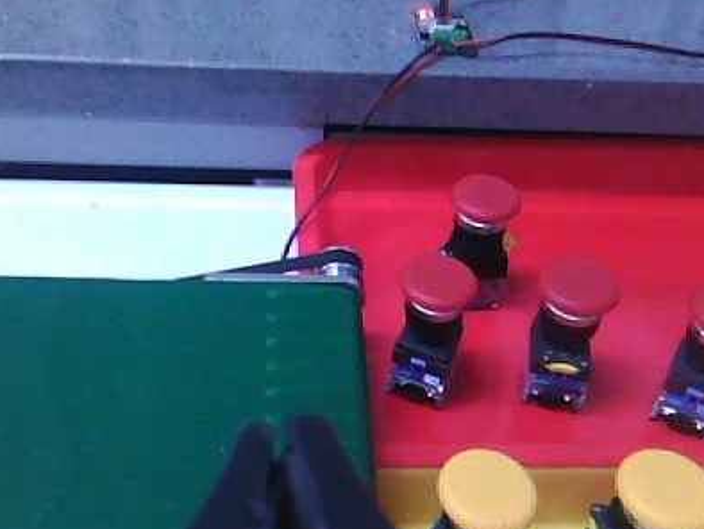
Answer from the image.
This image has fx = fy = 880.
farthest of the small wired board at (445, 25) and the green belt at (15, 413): the small wired board
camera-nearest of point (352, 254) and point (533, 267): point (352, 254)
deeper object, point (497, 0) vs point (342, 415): point (497, 0)
